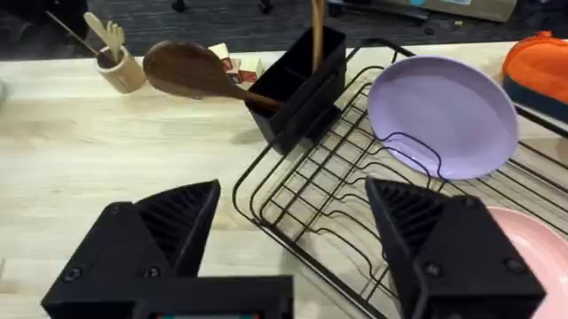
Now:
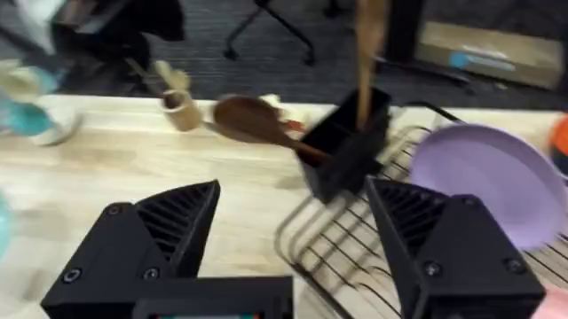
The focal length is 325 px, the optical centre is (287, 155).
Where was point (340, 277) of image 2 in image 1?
[302, 225]
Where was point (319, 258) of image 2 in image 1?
[281, 209]
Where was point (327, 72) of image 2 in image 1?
[285, 19]
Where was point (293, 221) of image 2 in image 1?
[254, 175]
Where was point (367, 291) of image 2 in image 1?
[331, 234]
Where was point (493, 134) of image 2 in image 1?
[446, 65]
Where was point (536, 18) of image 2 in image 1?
out of view
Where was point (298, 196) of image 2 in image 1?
[255, 149]
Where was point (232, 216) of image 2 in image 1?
[190, 178]
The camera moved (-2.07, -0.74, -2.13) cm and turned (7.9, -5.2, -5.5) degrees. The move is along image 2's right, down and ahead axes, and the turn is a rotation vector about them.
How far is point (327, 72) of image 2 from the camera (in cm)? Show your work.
Same point in image 1: (285, 19)
Lens distortion: small
Without the rotation = (285, 19) rotated by (-7.9, 5.2, 5.5) degrees = (324, 70)
Disparity in x = 324 - 327 = -3 px, too small to triangulate
Depth by eye ≈ 198.4 cm
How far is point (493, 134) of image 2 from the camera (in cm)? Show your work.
Same point in image 1: (446, 65)
Lens distortion: small
Without the rotation = (446, 65) rotated by (-7.9, 5.2, 5.5) degrees = (486, 126)
Disparity in y = 126 - 134 = -8 px, too small to triangulate
Depth by eye ≈ 36.1 cm
